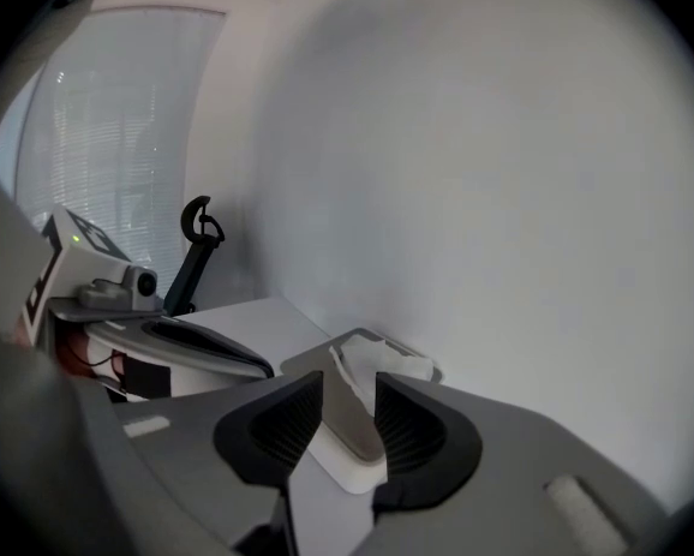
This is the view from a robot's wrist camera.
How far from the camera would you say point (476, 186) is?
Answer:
From the lens, point (476, 186) is about 131 millimeters away.
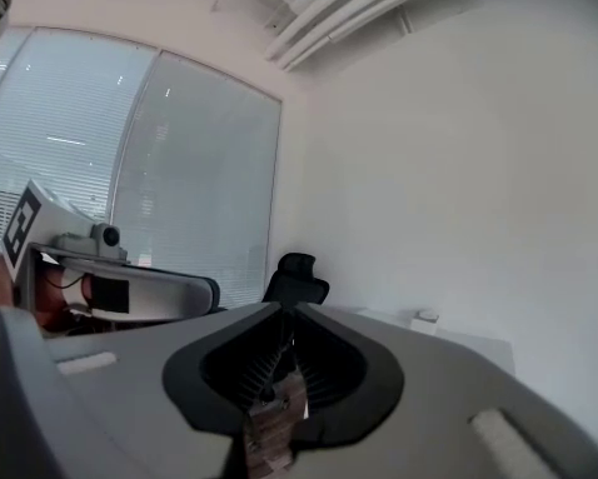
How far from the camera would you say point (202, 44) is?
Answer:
From the lens, point (202, 44) is about 918 millimeters away.
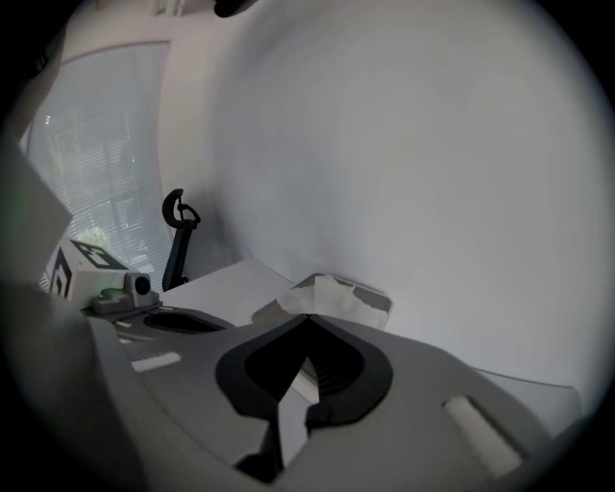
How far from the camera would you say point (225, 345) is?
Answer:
From the lens, point (225, 345) is about 60 millimeters away.
